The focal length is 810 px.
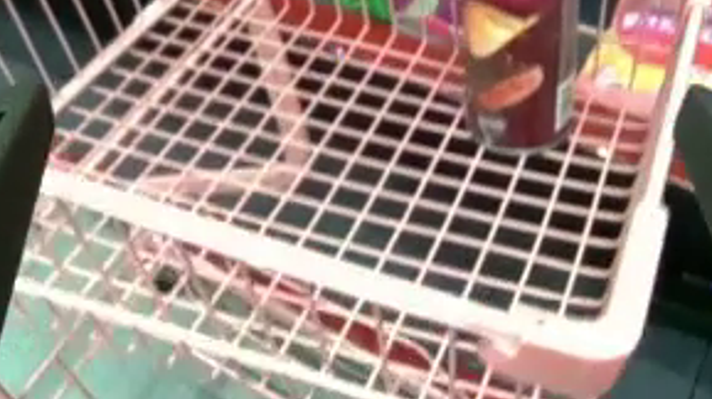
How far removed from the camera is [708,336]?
98.8 cm

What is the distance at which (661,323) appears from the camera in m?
1.002

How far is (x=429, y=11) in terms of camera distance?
73.9 centimetres

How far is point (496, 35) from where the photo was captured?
1.463 ft

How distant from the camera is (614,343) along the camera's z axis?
0.951 feet

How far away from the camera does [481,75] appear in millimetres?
471

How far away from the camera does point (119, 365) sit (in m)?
1.057
